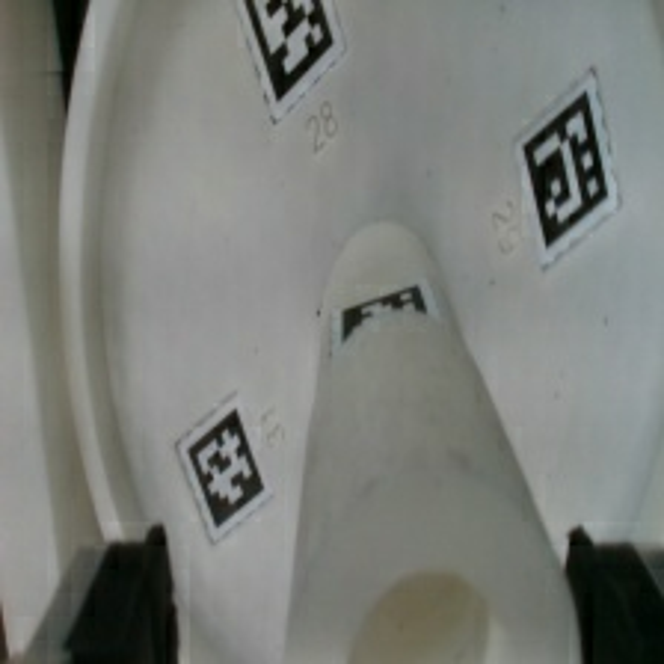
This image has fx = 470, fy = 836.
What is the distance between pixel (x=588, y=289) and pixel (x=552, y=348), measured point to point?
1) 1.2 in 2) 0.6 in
2
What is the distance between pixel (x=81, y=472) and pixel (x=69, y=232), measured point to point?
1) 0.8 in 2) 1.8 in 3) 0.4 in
2
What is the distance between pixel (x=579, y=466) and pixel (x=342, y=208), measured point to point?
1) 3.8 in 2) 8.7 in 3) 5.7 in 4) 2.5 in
1
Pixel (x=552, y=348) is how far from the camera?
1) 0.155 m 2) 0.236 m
1
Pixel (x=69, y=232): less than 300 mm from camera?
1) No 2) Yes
2
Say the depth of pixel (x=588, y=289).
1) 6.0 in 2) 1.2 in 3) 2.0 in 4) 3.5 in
1
